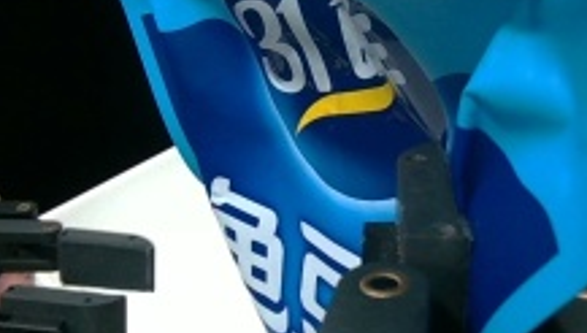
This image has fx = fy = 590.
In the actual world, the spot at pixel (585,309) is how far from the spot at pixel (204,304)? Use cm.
Approximately 44.7 centimetres.
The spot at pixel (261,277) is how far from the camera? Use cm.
About 18.3 centimetres.
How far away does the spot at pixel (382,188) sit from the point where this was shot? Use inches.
Its depth is about 5.9 inches.
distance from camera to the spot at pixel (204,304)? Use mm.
That's 488 millimetres.
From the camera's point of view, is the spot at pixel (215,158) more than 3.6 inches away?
Yes
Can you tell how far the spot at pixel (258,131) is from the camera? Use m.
It's 0.170 metres away.
